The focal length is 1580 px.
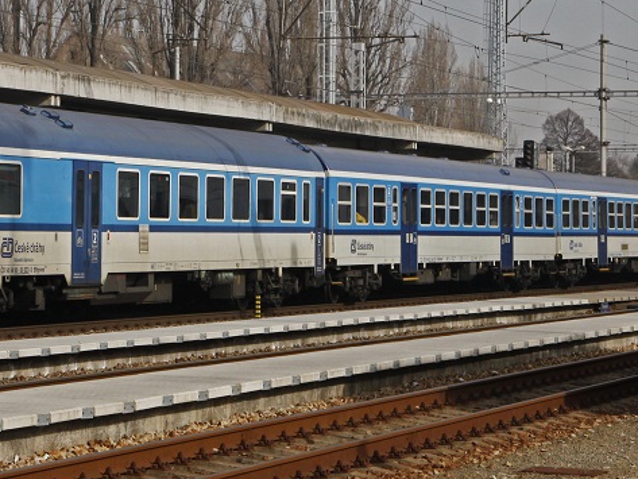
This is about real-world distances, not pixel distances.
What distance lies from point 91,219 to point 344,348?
517 centimetres

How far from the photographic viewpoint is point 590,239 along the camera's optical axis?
41.9 metres

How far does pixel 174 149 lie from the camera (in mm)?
25116

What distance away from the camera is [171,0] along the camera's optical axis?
4661 cm

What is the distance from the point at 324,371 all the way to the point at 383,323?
853cm

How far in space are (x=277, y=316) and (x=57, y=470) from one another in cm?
1509

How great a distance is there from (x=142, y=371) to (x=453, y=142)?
27.8 metres

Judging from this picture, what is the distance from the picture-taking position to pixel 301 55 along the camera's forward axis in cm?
5038

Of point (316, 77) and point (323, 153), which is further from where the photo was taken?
point (316, 77)

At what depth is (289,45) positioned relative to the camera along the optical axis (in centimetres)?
4995

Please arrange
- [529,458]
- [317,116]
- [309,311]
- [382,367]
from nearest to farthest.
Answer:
1. [529,458]
2. [382,367]
3. [309,311]
4. [317,116]

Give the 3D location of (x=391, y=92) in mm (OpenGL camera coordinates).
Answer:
(2805, 5667, -60708)

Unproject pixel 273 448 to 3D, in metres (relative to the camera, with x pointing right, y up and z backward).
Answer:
(-0.36, -1.67, -12.85)

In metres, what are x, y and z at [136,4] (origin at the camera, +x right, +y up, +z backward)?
(-5.45, 7.03, -47.40)

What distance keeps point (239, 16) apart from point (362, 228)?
19.5m

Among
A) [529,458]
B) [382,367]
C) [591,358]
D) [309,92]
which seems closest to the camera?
[529,458]

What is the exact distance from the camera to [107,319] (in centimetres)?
2547

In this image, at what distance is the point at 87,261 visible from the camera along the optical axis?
2315 centimetres

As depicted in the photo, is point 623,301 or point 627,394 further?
point 623,301

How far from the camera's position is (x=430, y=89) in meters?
69.8

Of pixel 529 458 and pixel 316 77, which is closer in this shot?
pixel 529 458

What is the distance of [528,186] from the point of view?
126 ft

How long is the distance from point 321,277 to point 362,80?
2410 centimetres
